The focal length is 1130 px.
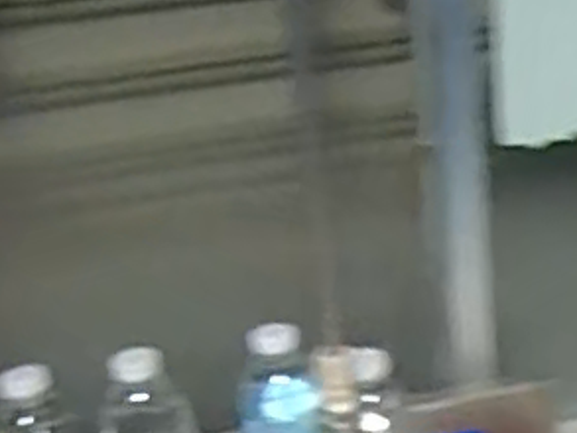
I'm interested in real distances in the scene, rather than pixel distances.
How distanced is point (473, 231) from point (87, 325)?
426 mm

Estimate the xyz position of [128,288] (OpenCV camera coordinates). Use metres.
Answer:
(-0.158, 0.073, 1.156)

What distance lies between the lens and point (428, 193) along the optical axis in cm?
90.2

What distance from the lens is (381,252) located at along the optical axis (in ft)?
3.162

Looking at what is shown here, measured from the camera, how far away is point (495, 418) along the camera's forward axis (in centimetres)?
89.6

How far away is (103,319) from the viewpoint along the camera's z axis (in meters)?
1.139

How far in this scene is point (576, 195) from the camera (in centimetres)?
108.5

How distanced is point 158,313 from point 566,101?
0.495 m

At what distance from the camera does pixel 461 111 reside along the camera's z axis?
2.846 feet

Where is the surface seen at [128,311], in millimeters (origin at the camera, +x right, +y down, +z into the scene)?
(-158, 96, 1158)

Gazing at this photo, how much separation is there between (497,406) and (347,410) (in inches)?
6.16

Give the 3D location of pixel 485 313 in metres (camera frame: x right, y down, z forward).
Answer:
(0.161, 0.079, 0.912)

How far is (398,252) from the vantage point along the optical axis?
3.196 ft

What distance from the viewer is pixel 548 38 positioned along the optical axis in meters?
0.866

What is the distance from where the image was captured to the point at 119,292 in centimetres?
114.8
